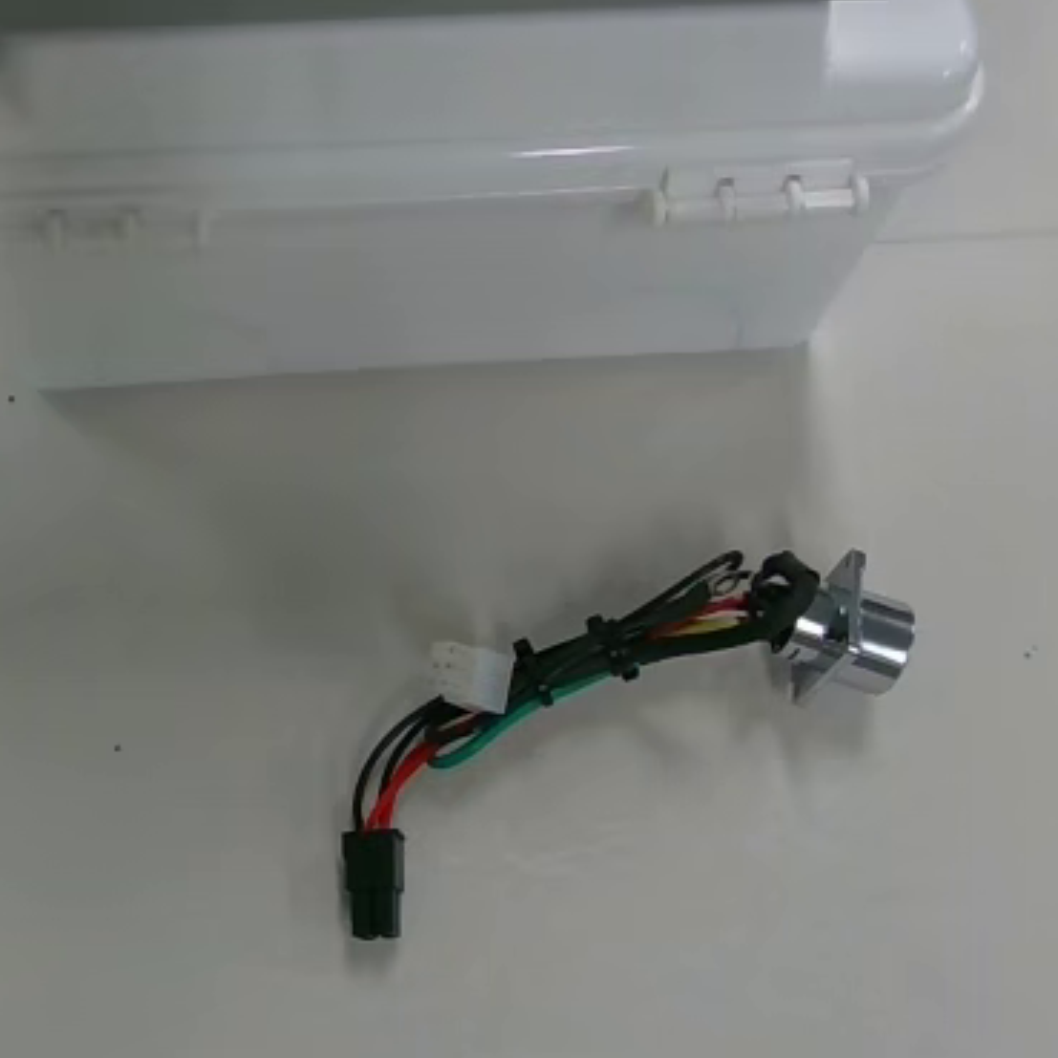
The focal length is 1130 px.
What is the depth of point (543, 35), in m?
0.216
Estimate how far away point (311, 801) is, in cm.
29.3
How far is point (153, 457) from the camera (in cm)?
32.6
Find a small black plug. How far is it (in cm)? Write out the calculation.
Location: (374, 873)
Opposite edges: (372, 832), (372, 939)
Size in pixels = 939 − 832 = 107 px
Actual size ≈ 2.5 cm
Depth = focal length × actual size / size in pixels = 1130 × 2.5 / 107 = 26.4 cm
